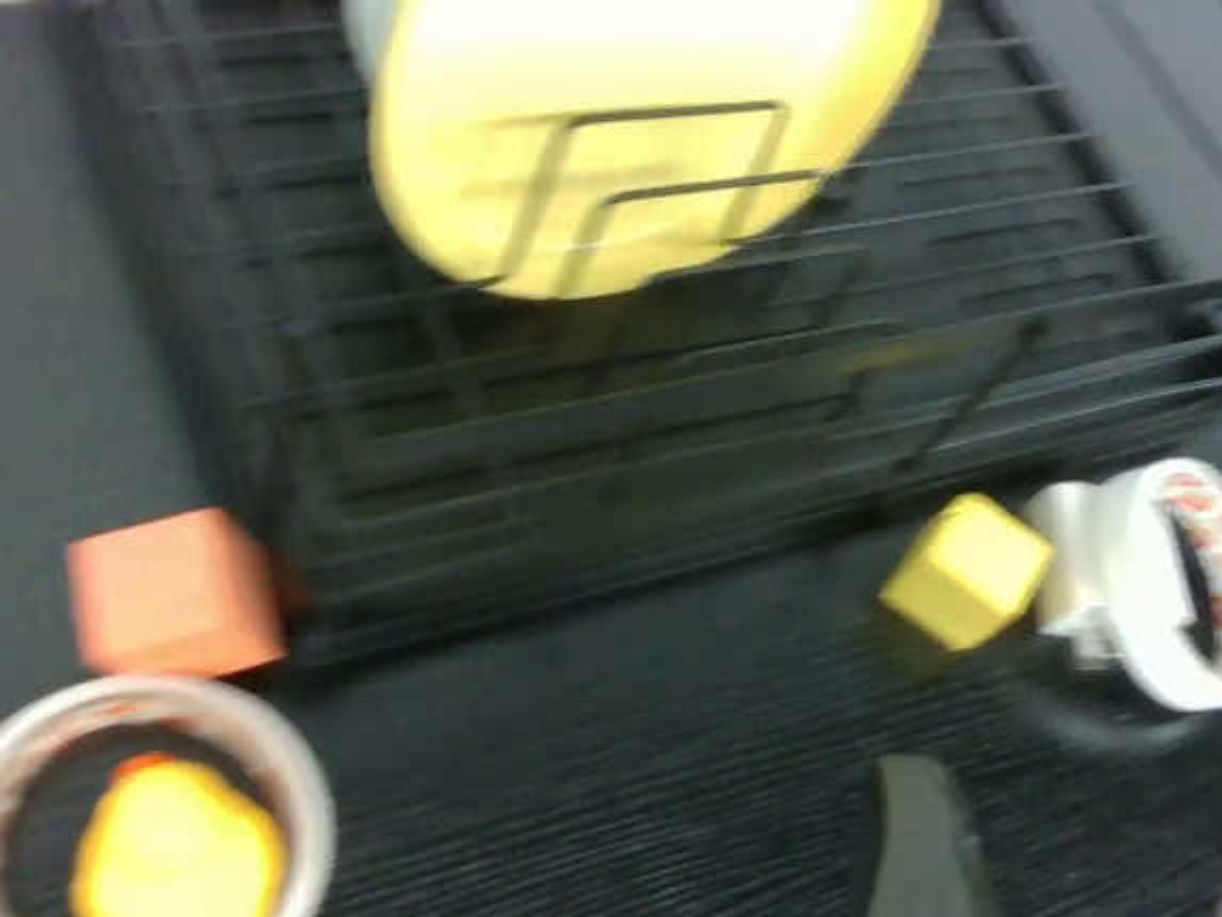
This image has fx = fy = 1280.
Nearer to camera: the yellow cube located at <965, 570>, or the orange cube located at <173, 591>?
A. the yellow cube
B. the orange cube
B
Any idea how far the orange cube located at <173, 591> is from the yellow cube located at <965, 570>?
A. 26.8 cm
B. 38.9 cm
A
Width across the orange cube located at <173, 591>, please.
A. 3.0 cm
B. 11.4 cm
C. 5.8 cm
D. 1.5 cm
C
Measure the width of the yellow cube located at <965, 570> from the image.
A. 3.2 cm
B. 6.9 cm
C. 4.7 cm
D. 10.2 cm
C
